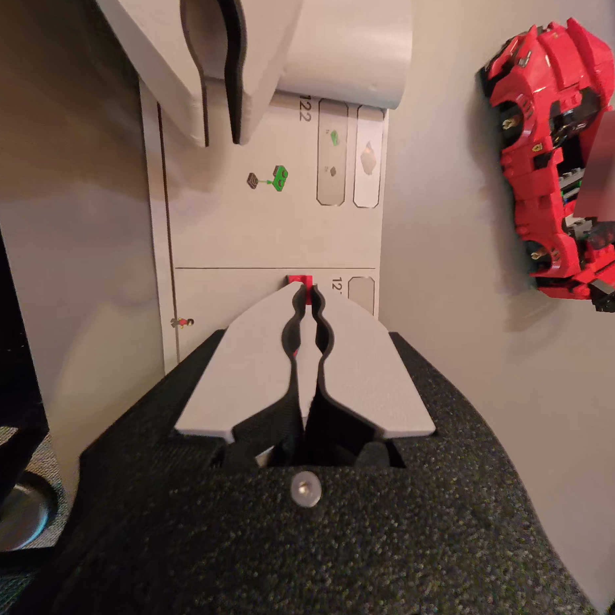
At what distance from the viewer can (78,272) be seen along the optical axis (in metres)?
0.128

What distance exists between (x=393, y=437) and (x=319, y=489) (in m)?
0.022

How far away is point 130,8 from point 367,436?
0.413 ft

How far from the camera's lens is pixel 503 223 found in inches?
7.30

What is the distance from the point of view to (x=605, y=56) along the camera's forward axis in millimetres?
151

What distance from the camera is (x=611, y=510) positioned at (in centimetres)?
27.6

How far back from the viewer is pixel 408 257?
171mm

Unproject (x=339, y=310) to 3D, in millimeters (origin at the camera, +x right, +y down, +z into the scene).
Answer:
(13, 1, 107)

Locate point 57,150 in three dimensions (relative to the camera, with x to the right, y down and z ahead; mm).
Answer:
(-110, -69, 118)

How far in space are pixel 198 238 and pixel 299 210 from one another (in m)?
0.056

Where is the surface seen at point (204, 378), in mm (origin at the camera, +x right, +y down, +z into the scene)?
(-30, 21, 77)

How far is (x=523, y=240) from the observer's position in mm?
192

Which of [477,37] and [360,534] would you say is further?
[477,37]

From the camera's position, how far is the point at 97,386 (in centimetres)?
13.7

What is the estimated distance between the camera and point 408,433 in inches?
2.51

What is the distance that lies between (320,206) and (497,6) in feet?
0.542

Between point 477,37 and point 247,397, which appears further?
point 477,37

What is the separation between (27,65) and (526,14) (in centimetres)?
27.3

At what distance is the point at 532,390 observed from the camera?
0.719 feet

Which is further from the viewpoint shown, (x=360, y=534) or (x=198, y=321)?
(x=198, y=321)

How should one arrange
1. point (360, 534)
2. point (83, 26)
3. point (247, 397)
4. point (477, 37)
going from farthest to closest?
point (477, 37), point (83, 26), point (247, 397), point (360, 534)

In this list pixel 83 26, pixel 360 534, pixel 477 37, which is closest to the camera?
pixel 360 534

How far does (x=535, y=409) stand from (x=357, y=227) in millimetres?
220
